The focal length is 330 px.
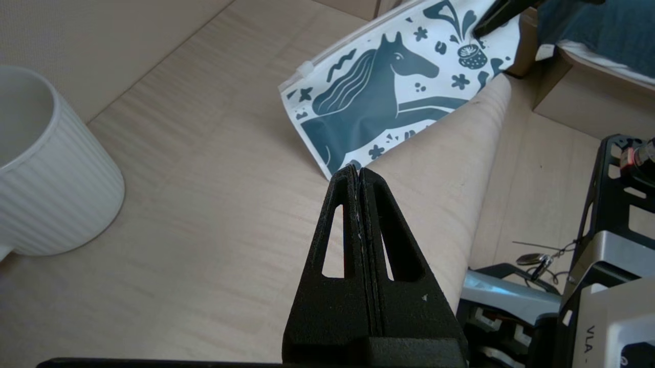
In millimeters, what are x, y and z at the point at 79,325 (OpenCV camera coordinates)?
(-164, 91, 218)

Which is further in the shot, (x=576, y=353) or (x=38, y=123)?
(x=576, y=353)

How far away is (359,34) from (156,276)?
24.1cm

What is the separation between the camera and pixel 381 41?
0.895 feet

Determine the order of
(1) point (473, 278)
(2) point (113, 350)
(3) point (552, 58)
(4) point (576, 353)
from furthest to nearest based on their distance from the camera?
(3) point (552, 58)
(1) point (473, 278)
(4) point (576, 353)
(2) point (113, 350)

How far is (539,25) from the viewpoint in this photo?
1.354 metres

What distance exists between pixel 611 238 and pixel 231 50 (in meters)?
0.563

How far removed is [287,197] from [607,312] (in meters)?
0.403

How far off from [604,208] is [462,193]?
1.170ft

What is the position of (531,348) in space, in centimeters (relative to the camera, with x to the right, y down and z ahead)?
(32.3, 25.2, 51.8)

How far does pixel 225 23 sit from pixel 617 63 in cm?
140.7

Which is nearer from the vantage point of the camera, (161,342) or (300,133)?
(161,342)

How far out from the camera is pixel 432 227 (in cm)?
27.9

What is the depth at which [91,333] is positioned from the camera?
0.709 ft

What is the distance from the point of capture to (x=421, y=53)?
28.0 centimetres

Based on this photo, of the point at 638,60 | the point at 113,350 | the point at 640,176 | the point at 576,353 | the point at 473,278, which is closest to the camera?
the point at 113,350

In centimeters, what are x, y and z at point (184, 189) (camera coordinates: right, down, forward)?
(-11.9, 0.0, 27.6)

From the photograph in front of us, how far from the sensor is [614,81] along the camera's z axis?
120.9 cm

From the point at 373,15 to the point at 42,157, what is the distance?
37.0cm

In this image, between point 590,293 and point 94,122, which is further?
point 590,293

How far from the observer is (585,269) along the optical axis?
18.14 inches

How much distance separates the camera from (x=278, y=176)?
29.0 centimetres

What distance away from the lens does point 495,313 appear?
81.6 cm
